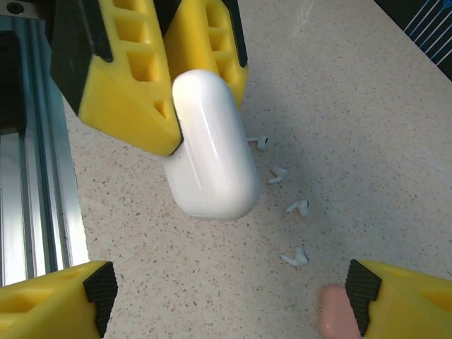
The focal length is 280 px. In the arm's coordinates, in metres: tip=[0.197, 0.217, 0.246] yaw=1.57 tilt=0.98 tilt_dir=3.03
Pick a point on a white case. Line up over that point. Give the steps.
White case: pixel (212, 147)
Spot straight below the gripper: (197, 311)
Gap right in the picture ~ -0.009 m, after correcting for the viewing angle (in raw pixels, the point is right of the landing spot)
Gap up in the picture ~ 0.039 m
Picture right, in the arm's axes = (cos(yaw), sin(yaw)) = (cos(1.57), sin(1.57)) = (0.001, 1.000)
Picture up, in the arm's axes = (-sin(yaw), cos(yaw)) = (-1.000, 0.001)
Move = gap right * picture right + gap up * picture up = -0.009 * (0.001, 1.000) + 0.039 * (-1.000, 0.001) = (-0.039, -0.009) m
Goal = tip + move = (0.197, 0.217) + (-0.039, -0.009) = (0.158, 0.208) m
Length of the move = sqrt((-0.039)**2 + (-0.009)**2) = 0.040 m
Already lined up (within 0.02 m)? 0.040 >= 0.02, so no
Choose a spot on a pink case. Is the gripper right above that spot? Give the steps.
Pink case: pixel (331, 314)
Spot straight below the gripper: (197, 311)
Gap right in the picture ~ 0.143 m
Gap up in the picture ~ -0.005 m
Picture right, in the arm's axes = (cos(yaw), sin(yaw)) = (cos(1.57), sin(1.57)) = (0.001, 1.000)
Picture up, in the arm's axes = (-sin(yaw), cos(yaw)) = (-1.000, 0.001)
Move = gap right * picture right + gap up * picture up = 0.143 * (0.001, 1.000) + (-0.005) * (-1.000, 0.001) = (0.005, 0.143) m
Goal = tip + move = (0.197, 0.217) + (0.005, 0.143) = (0.202, 0.360) m
Length of the move = sqrt(0.005**2 + 0.143**2) = 0.143 m
Lined up (within 0.02 m)? 0.143 >= 0.02, so no
